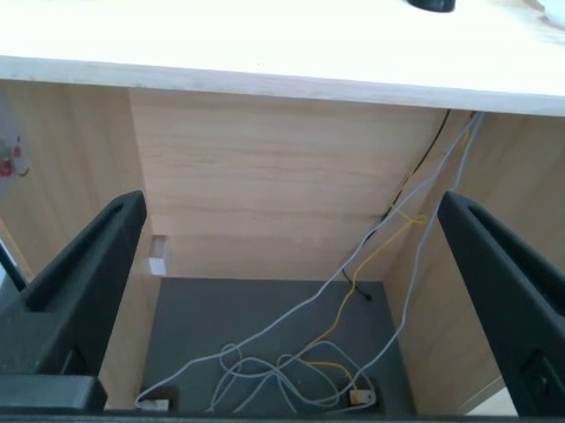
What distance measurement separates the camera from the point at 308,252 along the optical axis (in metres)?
1.207

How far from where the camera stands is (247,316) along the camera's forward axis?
3.941 feet

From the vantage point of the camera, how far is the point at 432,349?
3.355 feet

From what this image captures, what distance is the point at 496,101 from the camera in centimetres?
29.2

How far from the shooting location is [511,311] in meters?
0.099

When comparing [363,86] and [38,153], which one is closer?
[363,86]

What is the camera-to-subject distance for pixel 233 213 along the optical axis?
1.072 metres

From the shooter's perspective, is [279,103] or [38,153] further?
[279,103]

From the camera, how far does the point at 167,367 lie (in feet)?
3.545

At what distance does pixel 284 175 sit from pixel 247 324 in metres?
0.483

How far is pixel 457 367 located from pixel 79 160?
0.891m

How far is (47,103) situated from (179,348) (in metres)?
0.830

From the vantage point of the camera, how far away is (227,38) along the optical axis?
1.013ft

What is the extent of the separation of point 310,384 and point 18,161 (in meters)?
0.937

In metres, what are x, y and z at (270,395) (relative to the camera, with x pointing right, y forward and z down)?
(-0.033, 1.064, 0.497)

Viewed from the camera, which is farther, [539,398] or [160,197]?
[160,197]

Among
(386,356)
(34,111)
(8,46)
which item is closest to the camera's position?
(8,46)

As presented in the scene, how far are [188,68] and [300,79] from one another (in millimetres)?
74

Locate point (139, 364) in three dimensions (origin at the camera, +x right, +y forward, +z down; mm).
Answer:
(-370, 1013, 399)

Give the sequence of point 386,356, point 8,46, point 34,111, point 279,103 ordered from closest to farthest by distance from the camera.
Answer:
point 8,46, point 34,111, point 279,103, point 386,356

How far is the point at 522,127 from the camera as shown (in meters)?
0.758

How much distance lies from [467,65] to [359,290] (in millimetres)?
1051

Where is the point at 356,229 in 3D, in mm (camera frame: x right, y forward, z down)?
(212, 1152, 53)
